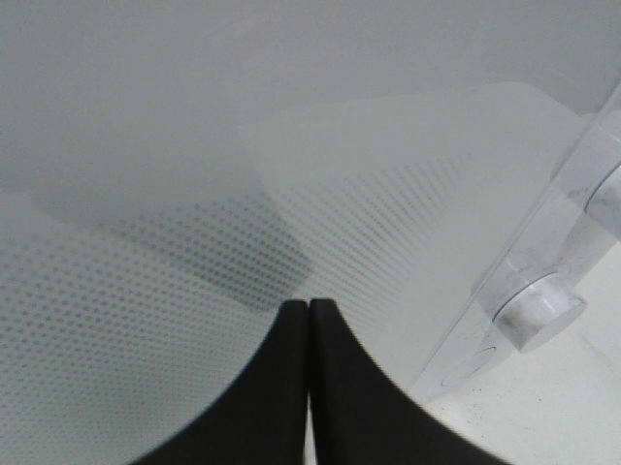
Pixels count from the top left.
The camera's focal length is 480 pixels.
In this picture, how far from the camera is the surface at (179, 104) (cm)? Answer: It's 9.1 centimeters away.
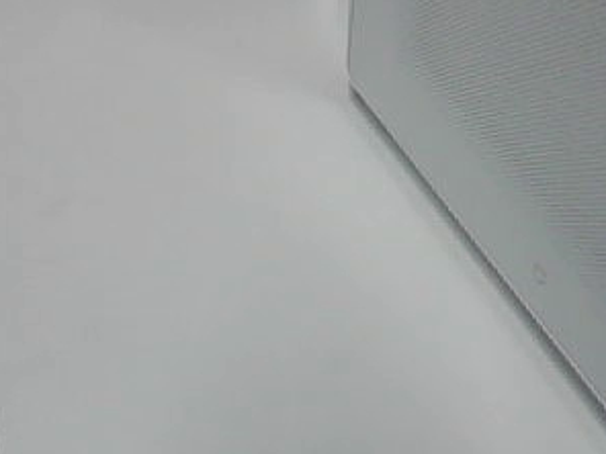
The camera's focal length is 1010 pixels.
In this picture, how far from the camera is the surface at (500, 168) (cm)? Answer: It's 41.7 centimeters away.
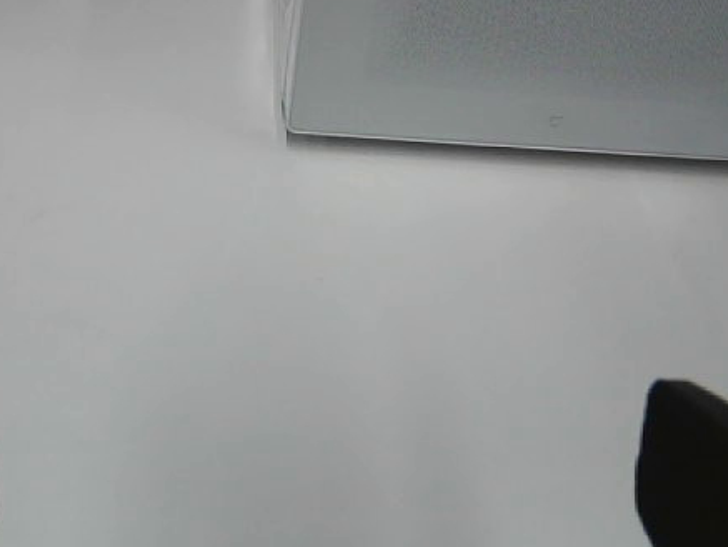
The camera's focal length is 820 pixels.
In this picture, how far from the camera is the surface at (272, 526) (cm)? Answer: It's 36.5 centimeters away.
